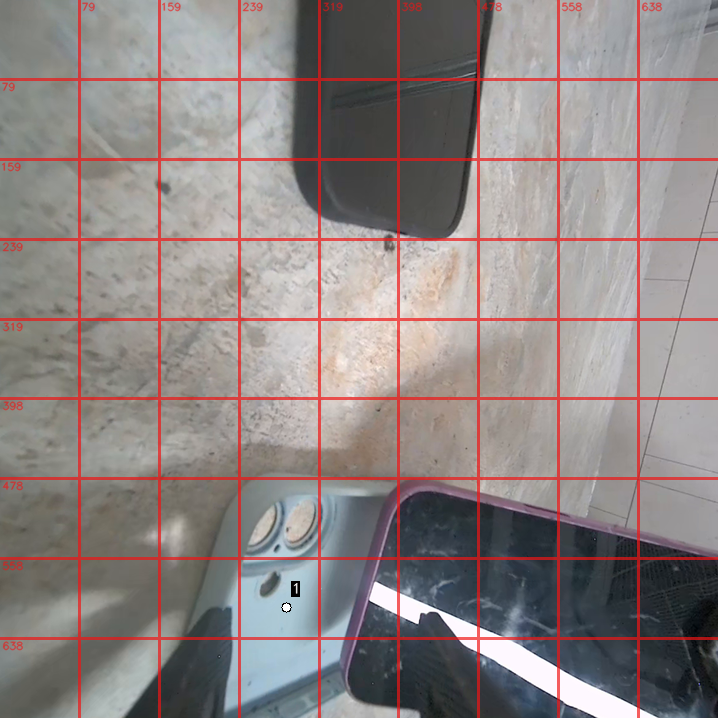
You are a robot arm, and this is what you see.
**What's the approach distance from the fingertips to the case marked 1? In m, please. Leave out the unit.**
0.027

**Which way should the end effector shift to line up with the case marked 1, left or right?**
left

